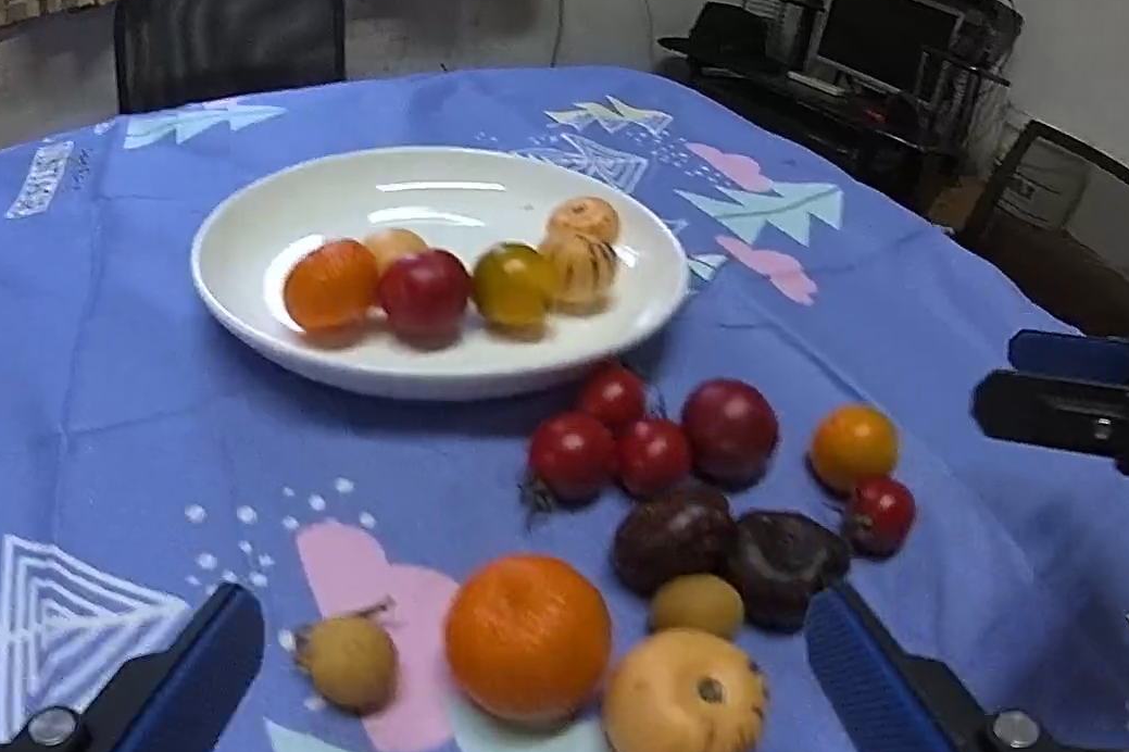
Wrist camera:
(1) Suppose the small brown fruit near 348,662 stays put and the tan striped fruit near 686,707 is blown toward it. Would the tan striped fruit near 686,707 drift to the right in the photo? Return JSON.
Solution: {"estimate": "no"}
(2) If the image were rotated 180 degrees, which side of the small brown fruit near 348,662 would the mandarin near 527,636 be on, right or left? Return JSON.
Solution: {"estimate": "left"}
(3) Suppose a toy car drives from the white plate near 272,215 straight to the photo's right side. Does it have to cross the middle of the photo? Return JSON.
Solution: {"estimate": "yes"}
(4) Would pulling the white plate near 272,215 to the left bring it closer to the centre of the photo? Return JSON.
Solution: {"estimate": "no"}
